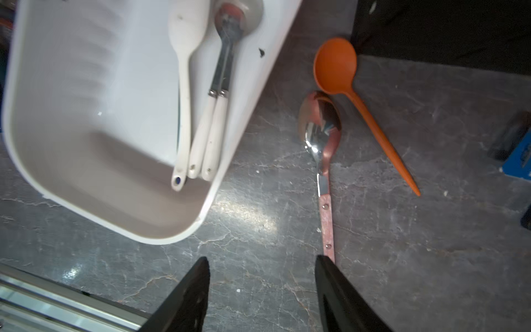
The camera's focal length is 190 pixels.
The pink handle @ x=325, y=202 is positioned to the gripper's right.
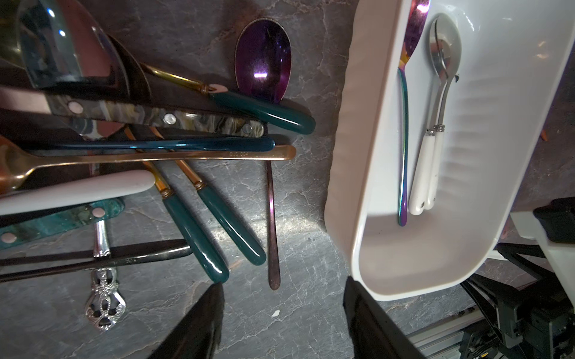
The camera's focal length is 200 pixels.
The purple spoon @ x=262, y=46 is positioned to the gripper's left.
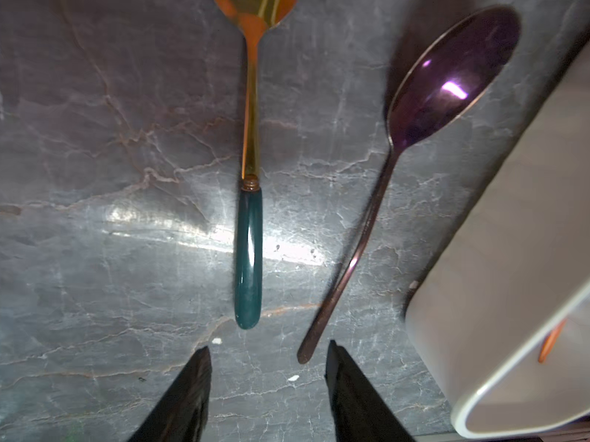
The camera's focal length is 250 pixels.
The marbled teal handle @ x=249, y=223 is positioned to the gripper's left.
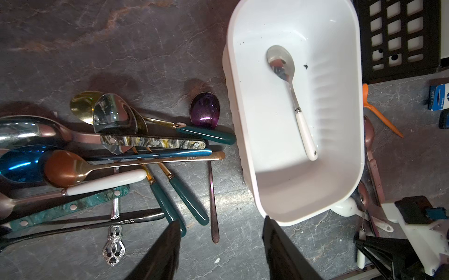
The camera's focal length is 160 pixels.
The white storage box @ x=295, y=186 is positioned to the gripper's right.
